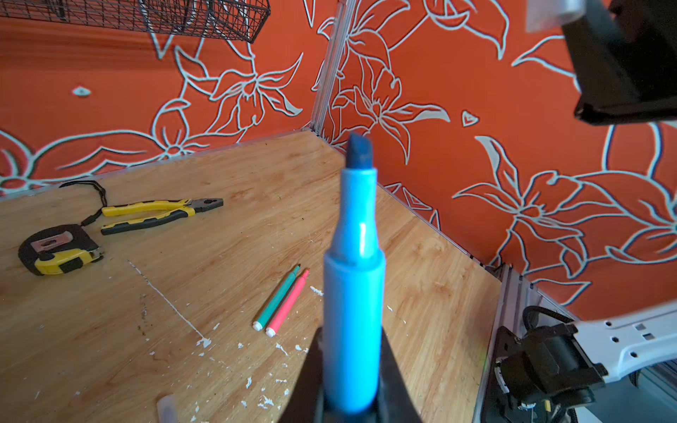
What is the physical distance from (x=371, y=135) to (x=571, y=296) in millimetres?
664

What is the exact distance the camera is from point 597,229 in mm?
518

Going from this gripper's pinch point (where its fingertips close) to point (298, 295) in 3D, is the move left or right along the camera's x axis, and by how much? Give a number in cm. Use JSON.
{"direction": "left", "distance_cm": 7.6}

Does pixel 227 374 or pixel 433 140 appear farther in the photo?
pixel 433 140

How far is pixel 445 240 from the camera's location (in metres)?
0.639

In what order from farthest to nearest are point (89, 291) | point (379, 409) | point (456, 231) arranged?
point (456, 231), point (89, 291), point (379, 409)

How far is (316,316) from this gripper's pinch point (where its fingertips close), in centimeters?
32.6

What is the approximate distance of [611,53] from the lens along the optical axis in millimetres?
90

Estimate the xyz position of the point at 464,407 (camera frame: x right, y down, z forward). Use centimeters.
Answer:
(18.6, 29.6, 36.6)

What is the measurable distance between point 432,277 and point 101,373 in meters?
0.542

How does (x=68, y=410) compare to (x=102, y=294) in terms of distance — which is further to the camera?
(x=102, y=294)

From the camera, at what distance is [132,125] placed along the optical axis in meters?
0.459

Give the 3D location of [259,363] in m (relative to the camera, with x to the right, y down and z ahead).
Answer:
(-0.116, 0.205, 0.323)

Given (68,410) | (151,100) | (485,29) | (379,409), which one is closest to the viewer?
(379,409)

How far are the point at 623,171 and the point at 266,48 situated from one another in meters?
0.803

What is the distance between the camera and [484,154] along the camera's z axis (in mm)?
598

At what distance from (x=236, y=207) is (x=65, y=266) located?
24.0 cm

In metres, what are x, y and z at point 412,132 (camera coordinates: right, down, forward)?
(0.196, -0.193, 0.686)

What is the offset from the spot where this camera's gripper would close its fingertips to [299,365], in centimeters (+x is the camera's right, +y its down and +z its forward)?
(-6.3, 16.4, 24.2)

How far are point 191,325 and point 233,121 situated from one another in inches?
18.56

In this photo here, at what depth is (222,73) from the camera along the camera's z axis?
53.3 cm

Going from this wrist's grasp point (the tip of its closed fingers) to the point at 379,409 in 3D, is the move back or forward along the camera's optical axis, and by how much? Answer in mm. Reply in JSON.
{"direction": "back", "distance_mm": 27}

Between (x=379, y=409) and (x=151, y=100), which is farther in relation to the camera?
(x=151, y=100)

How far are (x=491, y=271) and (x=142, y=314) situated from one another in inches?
30.48

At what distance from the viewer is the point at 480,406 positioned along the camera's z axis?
0.376 meters

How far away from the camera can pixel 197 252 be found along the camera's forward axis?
40.1 cm

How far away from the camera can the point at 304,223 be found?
52.1cm
